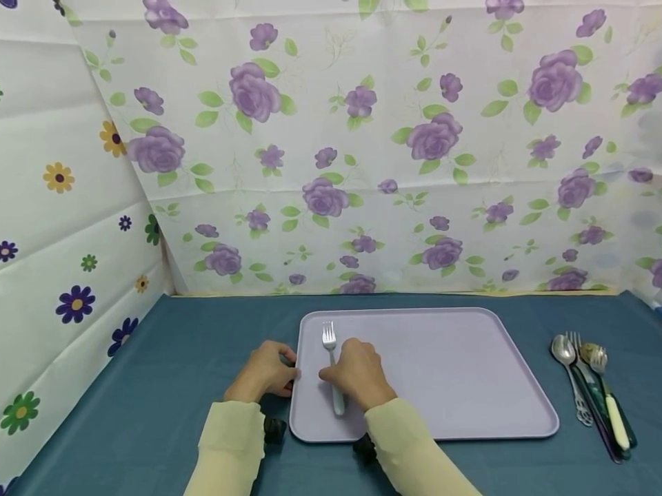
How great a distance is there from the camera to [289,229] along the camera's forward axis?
25.49 inches

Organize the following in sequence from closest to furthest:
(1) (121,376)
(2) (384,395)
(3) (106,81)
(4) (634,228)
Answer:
(2) (384,395)
(3) (106,81)
(1) (121,376)
(4) (634,228)

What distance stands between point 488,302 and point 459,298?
0.057m

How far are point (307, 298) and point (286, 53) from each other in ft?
1.648

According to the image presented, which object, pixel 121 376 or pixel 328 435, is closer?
pixel 328 435

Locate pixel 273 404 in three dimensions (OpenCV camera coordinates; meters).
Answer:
(-0.085, 0.257, 0.499)

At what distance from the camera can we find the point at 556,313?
26.30 inches

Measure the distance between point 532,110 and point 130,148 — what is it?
2.051 feet

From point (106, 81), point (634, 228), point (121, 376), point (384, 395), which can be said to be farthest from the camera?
point (634, 228)

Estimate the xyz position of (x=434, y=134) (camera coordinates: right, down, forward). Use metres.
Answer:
(0.168, -0.204, 0.545)

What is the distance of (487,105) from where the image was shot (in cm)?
52.1

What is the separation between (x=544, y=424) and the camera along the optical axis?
1.504 feet

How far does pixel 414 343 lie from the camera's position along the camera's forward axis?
0.597 meters

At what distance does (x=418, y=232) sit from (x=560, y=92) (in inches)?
12.66

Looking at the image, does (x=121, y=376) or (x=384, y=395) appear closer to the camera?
(x=384, y=395)

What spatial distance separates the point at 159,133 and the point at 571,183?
697 mm

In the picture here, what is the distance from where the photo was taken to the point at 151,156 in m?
0.544

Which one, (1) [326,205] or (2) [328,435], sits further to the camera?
(1) [326,205]

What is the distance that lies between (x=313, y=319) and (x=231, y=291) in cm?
21.0

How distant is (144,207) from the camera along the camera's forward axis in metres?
0.598

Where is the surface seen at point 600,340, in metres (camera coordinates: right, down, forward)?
(0.479, 0.183, 0.595)

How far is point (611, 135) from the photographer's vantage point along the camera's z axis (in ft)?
1.869

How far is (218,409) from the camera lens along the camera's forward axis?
1.294 ft
